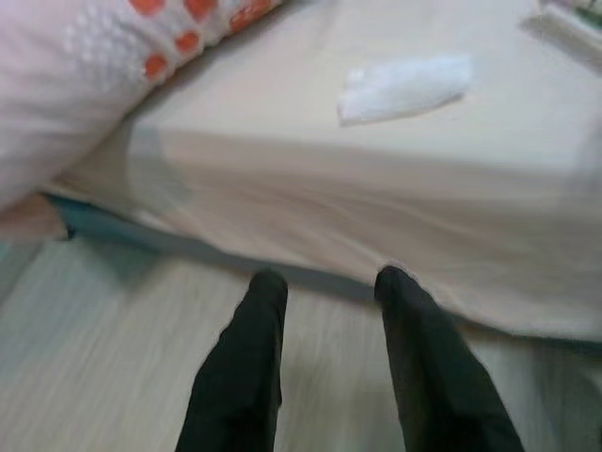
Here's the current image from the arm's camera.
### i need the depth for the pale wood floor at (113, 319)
Around 78.5 cm.

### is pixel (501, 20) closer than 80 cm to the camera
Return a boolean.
True

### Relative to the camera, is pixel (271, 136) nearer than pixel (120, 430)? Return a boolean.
True

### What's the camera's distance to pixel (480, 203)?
Around 30.2 cm.

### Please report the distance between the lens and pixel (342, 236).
Around 41.5 cm.

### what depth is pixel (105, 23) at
Around 29.0 cm.

